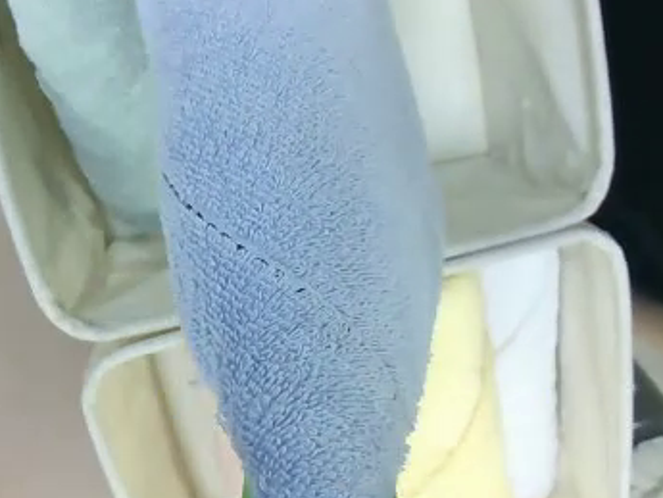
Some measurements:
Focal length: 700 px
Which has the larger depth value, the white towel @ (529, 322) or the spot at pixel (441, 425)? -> white towel @ (529, 322)
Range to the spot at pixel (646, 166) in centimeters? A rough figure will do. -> 44
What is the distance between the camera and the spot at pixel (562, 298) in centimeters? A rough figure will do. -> 41
